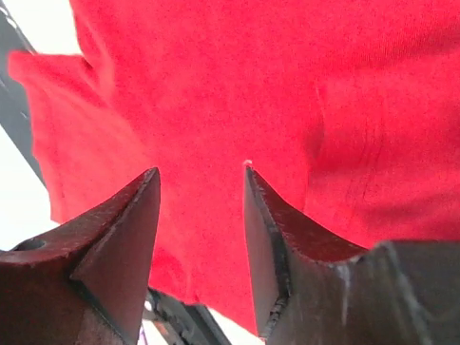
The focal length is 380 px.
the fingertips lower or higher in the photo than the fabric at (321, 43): lower
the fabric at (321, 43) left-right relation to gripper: right
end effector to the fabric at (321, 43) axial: 6 cm
